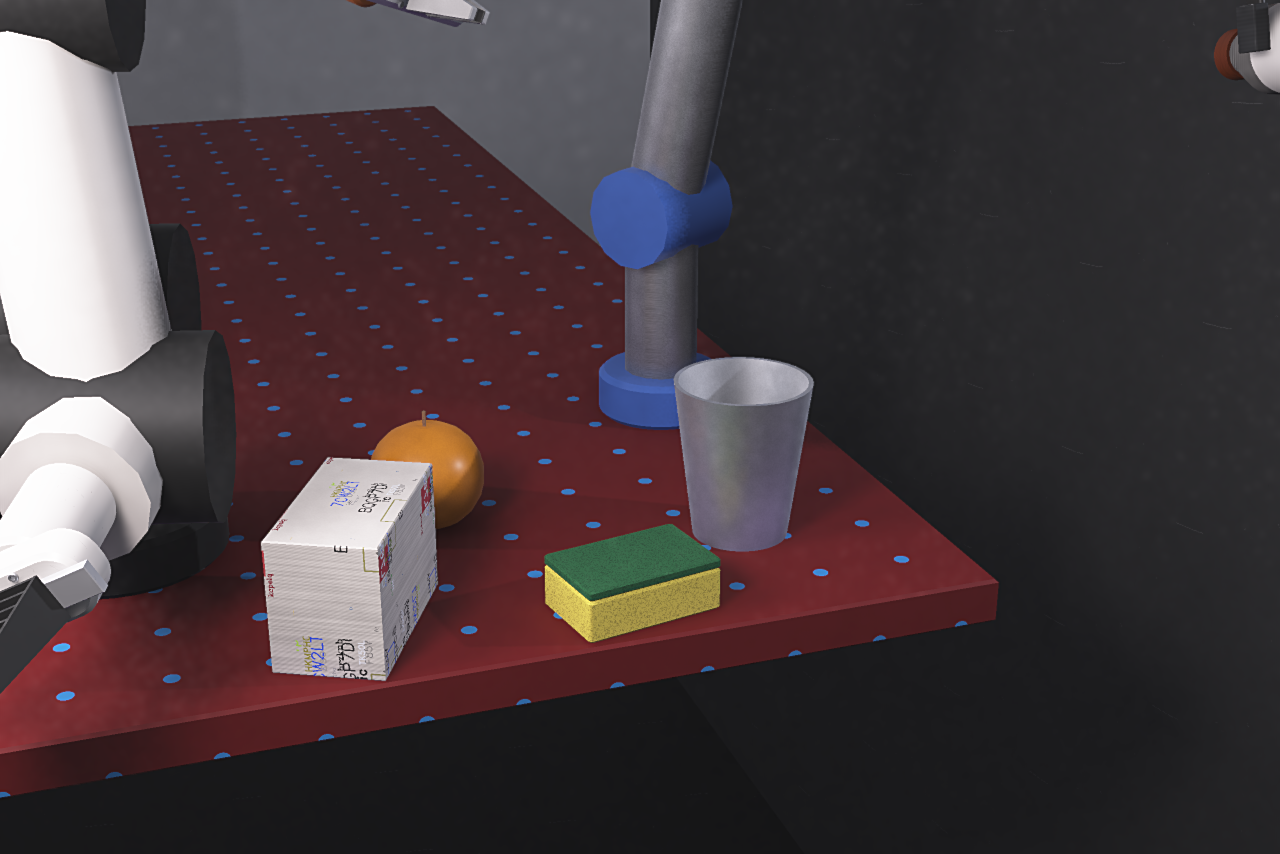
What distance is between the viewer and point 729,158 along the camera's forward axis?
2.277m

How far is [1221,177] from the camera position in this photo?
132.9 centimetres

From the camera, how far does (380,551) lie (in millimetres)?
933

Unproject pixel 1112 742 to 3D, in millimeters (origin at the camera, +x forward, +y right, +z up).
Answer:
(1574, 432, -289)

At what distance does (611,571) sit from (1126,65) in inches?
27.80

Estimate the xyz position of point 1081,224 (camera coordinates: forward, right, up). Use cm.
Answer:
(151.8, 39.0, 17.9)

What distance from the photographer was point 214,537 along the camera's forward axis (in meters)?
1.086

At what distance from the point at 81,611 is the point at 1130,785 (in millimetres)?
1051

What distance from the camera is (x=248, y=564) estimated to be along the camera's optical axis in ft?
3.585

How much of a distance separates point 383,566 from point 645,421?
394mm

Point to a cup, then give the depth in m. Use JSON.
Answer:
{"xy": [741, 447], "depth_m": 1.073}

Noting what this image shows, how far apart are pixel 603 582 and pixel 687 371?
0.185 meters

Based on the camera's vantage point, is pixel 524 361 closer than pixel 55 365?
No

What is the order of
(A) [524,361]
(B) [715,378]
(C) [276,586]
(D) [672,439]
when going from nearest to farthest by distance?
(C) [276,586]
(B) [715,378]
(D) [672,439]
(A) [524,361]

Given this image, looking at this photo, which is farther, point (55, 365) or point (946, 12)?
point (946, 12)

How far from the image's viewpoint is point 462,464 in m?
1.111

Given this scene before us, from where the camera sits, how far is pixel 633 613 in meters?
1.005

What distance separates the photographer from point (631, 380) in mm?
1304
